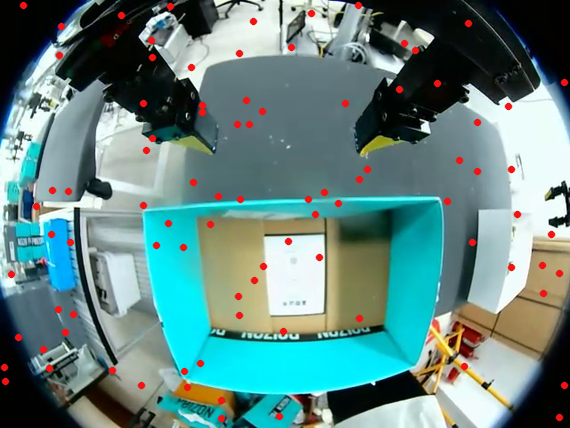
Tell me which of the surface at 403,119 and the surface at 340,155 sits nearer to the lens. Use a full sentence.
Out of the surface at 403,119 and the surface at 340,155, closest to the camera is the surface at 403,119.
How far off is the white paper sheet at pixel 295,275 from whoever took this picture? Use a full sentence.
The camera sees the white paper sheet at pixel 295,275 at a depth of 34.5cm.
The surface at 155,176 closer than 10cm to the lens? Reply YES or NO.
NO.
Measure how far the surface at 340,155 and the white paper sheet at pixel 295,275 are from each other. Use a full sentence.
A string stretched from the surface at 340,155 to the white paper sheet at pixel 295,275 would measure 25.0cm.
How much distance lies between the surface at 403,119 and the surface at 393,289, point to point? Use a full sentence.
distance from the surface at 403,119 to the surface at 393,289 is roughly 36.0cm
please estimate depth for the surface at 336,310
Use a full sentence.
The surface at 336,310 is at a depth of 34.2cm.
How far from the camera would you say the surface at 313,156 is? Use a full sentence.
The depth of the surface at 313,156 is 34.8cm.
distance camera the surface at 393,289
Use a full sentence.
The picture puts the surface at 393,289 at a depth of 31.9cm.
